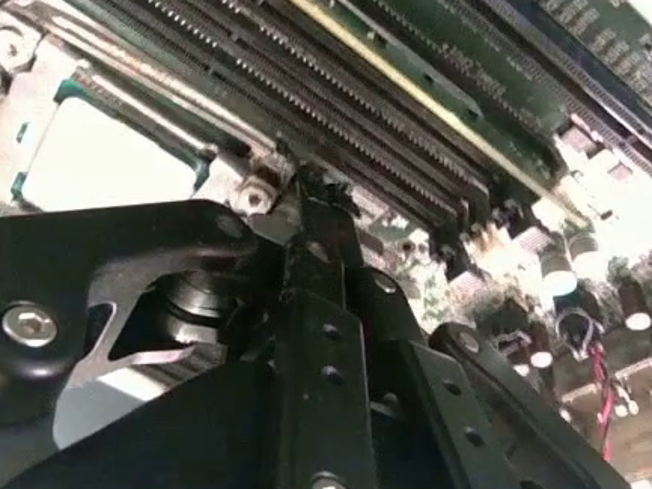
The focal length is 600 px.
camera-to-cpu at <103, 154> distance:
5.9 inches
farther object (point <36, 158> | point <17, 29>):
Point <36, 158>
farther from camera (point <167, 178> vs point <575, 83>):
Point <167, 178>
measured distance the cpu at <103, 154> to point <167, 178>:
0.7 inches
